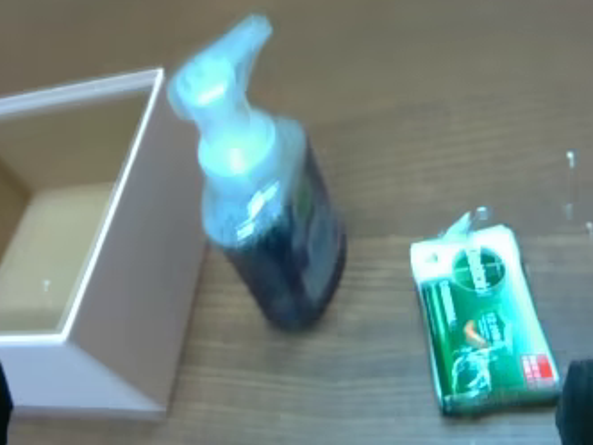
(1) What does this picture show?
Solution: It shows a pump bottle, an open white box and a green and white packet on a brown wooden surface.
(2) Measure the gap from the fingertips to the bottle at <267, 227>. Answer in millimetres. Reply in plain English.
Solution: The separation between the fingertips and the bottle at <267, 227> measures 185 mm.
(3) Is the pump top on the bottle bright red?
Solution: No, the pump top is a pale, whitish blue.
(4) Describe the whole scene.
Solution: A dark bottle with a pale pump top stands on a brown wooden surface, next to an open white box on the left. A green and white packet lies on the right. The picture is rather blurry, and dark shapes poke in at the lower left and right edges.
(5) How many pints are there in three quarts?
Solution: There are six pints in three quarts.
